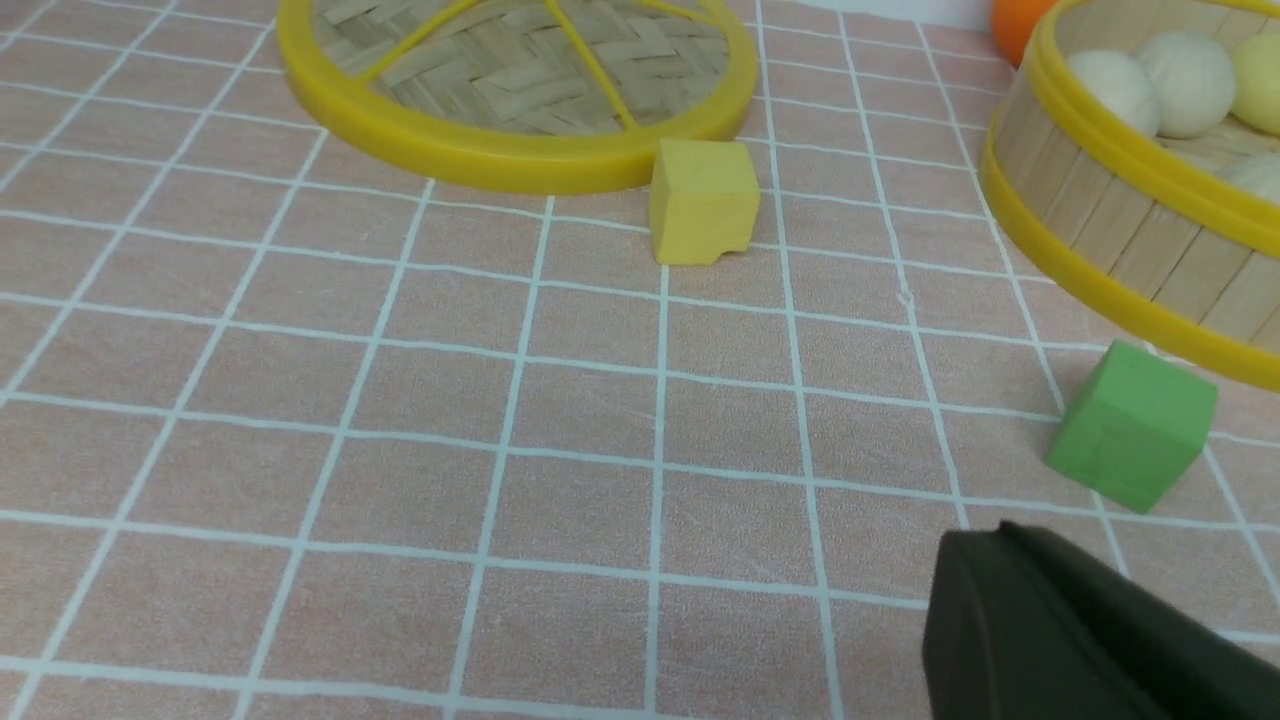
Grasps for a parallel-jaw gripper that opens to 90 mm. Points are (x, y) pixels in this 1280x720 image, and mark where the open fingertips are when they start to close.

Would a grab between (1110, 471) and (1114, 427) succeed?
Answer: No

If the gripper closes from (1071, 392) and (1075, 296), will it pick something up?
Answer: No

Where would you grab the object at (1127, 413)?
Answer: [[1026, 406], [1196, 491]]

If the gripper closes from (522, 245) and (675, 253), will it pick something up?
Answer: No

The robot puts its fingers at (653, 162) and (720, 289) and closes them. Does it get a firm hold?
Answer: Yes

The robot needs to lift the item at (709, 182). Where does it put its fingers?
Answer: [[623, 219], [764, 224]]

